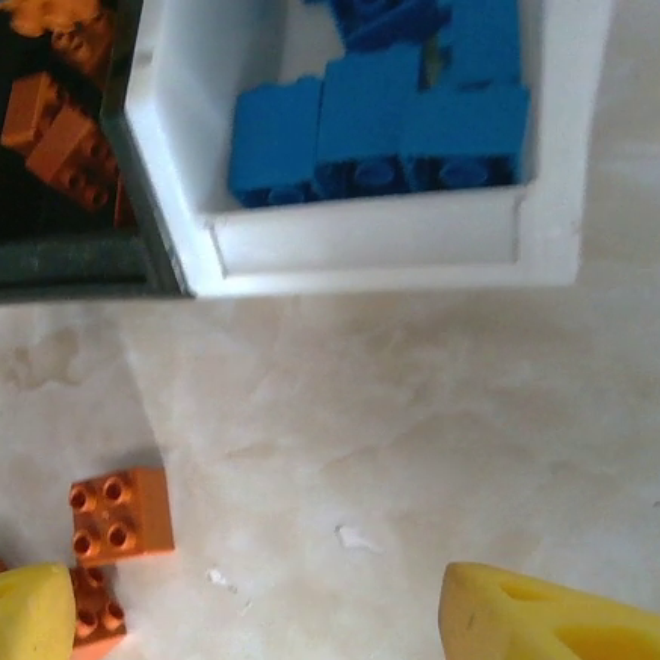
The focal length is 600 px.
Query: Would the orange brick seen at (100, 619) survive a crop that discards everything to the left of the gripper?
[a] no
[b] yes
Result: a
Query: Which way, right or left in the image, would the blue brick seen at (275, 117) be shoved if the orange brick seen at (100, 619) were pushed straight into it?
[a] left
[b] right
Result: b
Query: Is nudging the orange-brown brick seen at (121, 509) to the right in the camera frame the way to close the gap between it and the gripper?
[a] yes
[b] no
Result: a
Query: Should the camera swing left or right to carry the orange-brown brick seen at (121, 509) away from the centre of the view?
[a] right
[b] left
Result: a
